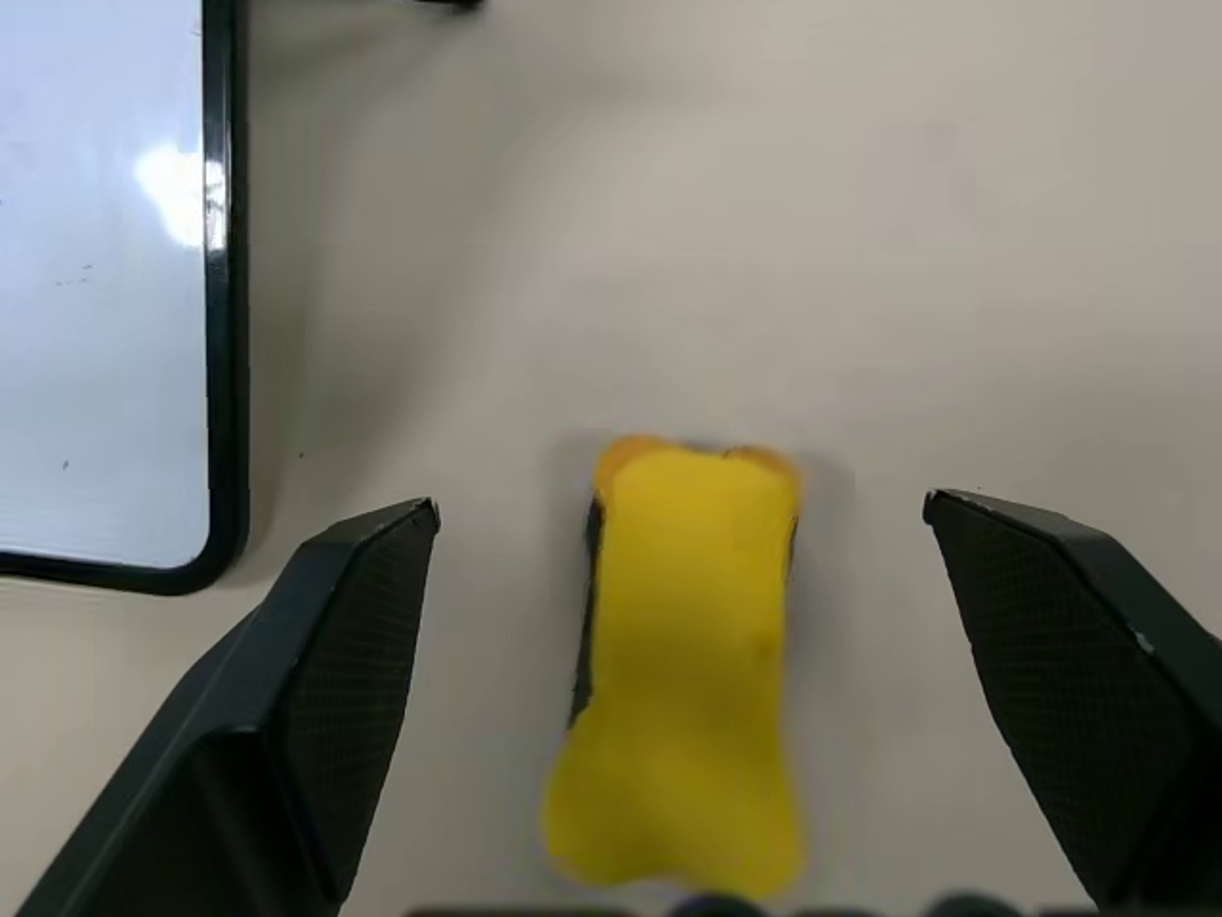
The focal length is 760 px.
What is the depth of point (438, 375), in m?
0.157
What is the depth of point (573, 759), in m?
0.123
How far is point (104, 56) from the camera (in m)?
0.125
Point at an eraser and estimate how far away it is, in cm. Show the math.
Pixel: (678, 686)
Endpoints: (669, 880), (706, 451)
Apparent size = sqrt((706 - 669)**2 + (880 - 451)**2) = 431 px
Actual size ~ 7.3 cm
Depth = focal length * actual size / apparent size = 760 * 7.3 / 431 = 12.9 cm
